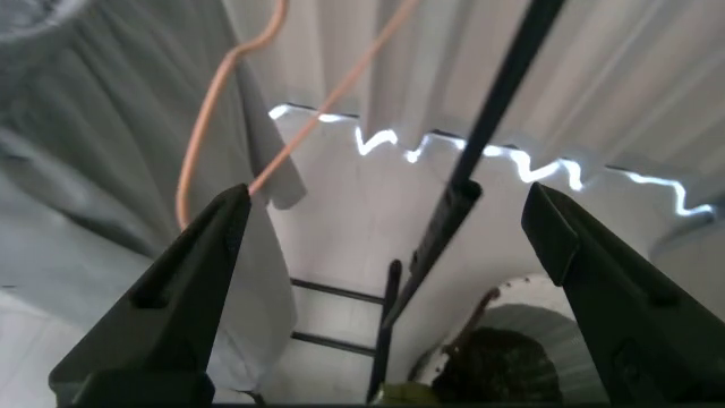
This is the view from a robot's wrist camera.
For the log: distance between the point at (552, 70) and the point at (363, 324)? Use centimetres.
90.5
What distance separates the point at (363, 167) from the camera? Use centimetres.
130.5
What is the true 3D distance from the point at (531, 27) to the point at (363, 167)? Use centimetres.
106.0
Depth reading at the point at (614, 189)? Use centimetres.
130.1
